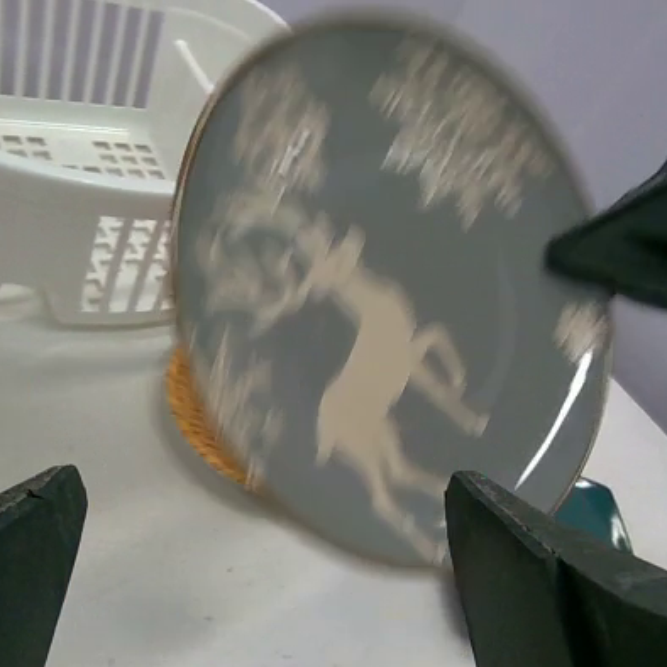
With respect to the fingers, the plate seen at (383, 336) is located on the right.
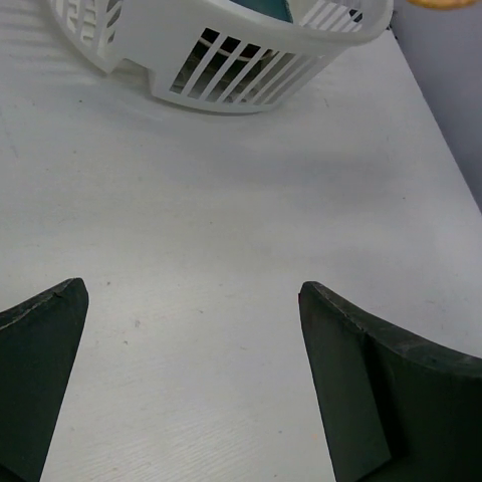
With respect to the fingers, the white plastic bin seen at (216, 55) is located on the right.
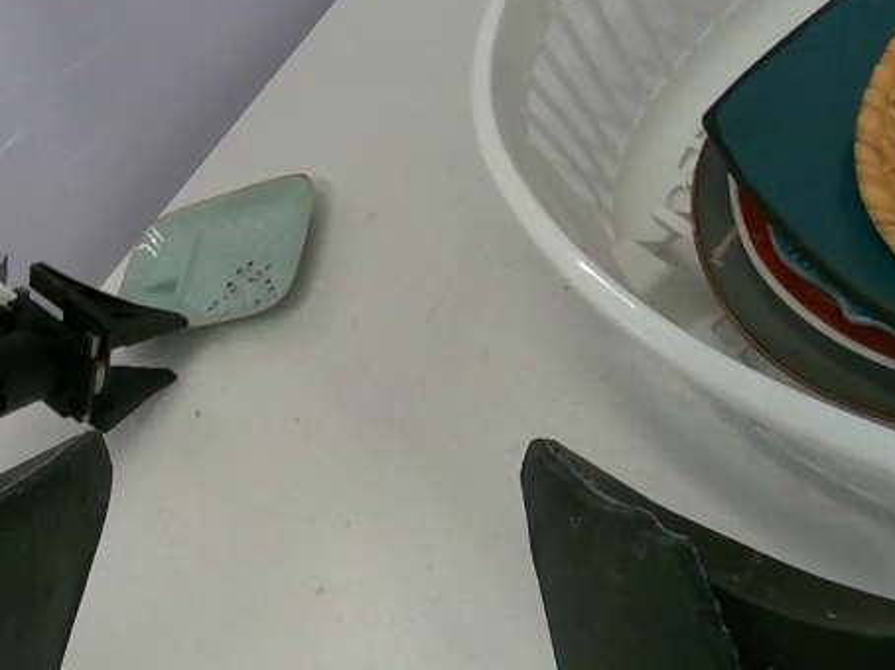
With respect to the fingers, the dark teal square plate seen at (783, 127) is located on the right.
